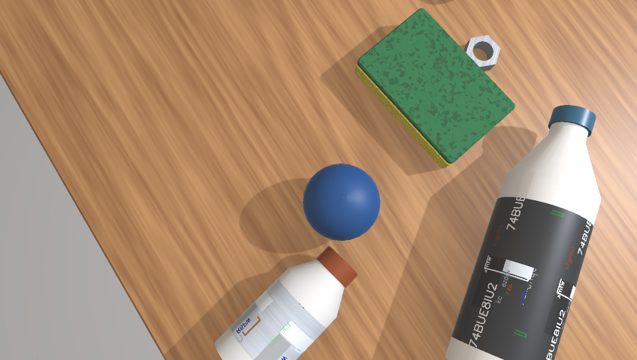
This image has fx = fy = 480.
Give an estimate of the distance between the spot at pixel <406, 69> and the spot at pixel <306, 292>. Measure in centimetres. 18.6
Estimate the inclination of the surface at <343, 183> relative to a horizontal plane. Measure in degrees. 22
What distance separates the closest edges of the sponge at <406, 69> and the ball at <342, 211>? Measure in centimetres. 5.4
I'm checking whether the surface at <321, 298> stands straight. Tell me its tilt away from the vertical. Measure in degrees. 59
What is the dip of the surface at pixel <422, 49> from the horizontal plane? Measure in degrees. 0
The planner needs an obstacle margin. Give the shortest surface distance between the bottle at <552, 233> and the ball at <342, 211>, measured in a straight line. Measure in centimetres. 7.9
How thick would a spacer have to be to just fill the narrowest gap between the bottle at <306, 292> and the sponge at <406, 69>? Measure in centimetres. 10.9
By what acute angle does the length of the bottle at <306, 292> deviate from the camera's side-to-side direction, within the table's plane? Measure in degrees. 45
